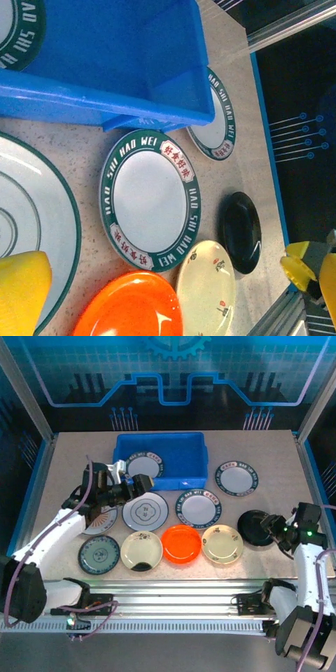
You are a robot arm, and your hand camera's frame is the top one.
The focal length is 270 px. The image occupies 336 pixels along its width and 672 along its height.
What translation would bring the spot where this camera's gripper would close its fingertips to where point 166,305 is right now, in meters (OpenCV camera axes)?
(-0.007, 0.136, 0.242)

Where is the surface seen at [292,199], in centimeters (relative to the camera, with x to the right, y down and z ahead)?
(34.8, 8.7, 74.4)

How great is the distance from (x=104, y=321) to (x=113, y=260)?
60mm

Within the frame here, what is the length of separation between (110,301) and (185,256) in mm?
123

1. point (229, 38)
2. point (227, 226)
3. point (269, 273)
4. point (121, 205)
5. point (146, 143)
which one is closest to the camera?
point (121, 205)

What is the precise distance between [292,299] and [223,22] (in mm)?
715

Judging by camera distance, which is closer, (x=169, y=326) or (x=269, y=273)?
(x=169, y=326)

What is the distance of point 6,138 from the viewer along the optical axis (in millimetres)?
227

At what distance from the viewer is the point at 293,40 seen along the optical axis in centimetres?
73.1

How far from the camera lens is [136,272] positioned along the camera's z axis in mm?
298

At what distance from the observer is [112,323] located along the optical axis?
28.5cm

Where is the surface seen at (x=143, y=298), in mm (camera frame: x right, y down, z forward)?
(-28, 152, 318)

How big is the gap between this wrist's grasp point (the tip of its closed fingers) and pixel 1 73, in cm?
14.6

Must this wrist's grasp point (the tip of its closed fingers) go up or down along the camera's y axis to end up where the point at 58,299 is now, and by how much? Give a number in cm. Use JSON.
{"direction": "down", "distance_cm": 7.9}

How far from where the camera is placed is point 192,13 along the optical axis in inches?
13.39

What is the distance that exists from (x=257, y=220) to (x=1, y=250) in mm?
458

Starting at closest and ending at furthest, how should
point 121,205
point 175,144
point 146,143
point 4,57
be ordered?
point 4,57, point 121,205, point 146,143, point 175,144

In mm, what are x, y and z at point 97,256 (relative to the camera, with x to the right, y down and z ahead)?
(-75, 94, 293)

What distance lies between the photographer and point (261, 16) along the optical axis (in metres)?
0.708

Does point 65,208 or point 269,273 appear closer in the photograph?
point 65,208

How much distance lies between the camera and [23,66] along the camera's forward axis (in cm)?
24.2

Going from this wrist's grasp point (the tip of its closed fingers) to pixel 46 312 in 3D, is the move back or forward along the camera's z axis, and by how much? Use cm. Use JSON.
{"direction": "forward", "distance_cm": 13.7}

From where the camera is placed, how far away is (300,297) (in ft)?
2.340

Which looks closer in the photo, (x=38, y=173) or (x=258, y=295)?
(x=38, y=173)

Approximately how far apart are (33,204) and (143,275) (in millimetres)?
140

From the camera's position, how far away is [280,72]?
75.5 cm

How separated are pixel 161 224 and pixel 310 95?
0.587 meters
